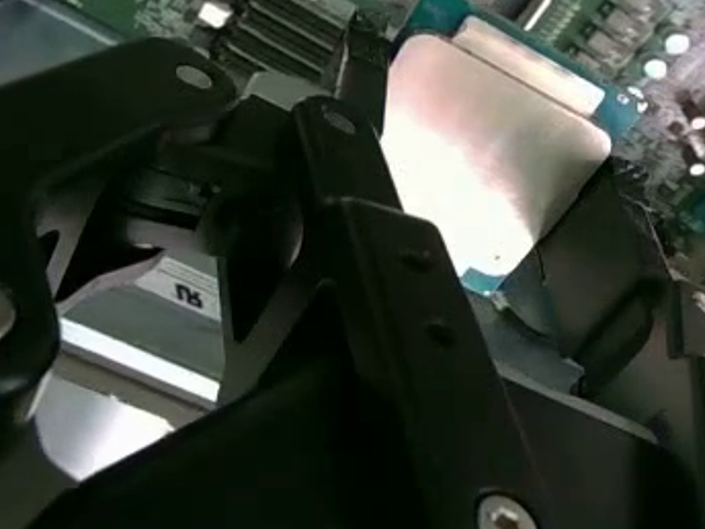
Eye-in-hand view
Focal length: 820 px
<question>Is the cpu at 494,140 in excess of 0.29 m from the lens?</question>
<answer>no</answer>
<question>how far away is the surface at 68,105 from the camera in this shot
[metres] Just the number.</question>
<answer>0.09</answer>
<question>The surface at 521,185 is how far from the camera, in metres? Just the number.</question>
<answer>0.15</answer>
<question>What is the depth value of the surface at 50,136, in metres? Just the number.</question>
<answer>0.09</answer>
